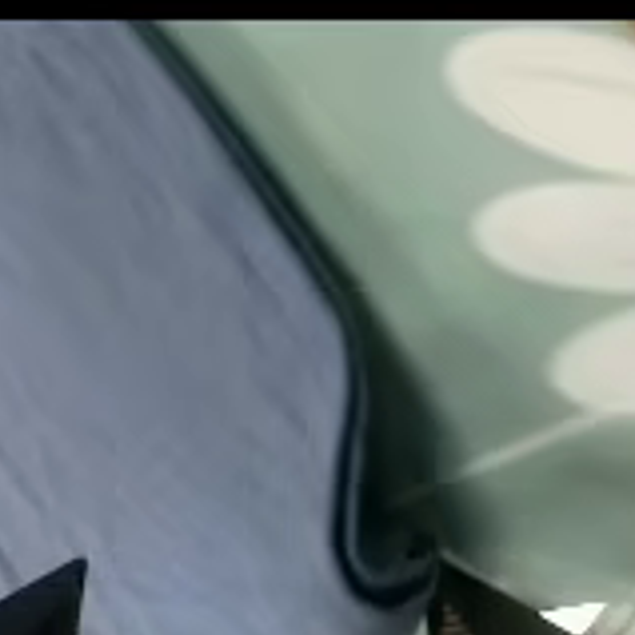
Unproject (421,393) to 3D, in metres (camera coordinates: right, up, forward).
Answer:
(0.018, -0.014, 0.164)

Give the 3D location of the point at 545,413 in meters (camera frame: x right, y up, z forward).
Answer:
(0.036, -0.015, 0.149)

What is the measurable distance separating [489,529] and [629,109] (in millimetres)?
84

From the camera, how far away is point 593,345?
0.137m

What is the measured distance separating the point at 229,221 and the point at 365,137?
0.039 metres

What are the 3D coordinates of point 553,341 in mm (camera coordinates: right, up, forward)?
(35, -4, 141)

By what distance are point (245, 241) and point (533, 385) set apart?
6.0cm

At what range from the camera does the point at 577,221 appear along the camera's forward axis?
5.07 inches

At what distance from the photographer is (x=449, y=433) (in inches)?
6.49

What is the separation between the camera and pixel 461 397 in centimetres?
15.9

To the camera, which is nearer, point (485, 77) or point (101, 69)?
point (485, 77)

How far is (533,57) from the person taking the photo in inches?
4.78

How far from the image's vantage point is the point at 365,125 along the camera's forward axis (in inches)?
5.64

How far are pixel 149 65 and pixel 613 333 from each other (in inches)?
3.62

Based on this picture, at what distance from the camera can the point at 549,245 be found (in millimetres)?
133

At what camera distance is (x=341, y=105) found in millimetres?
144

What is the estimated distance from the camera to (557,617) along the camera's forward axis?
0.562 feet

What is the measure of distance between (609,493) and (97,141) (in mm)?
118

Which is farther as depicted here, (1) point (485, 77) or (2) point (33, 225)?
(2) point (33, 225)

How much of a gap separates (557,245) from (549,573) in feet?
0.217

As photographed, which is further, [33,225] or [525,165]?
[33,225]
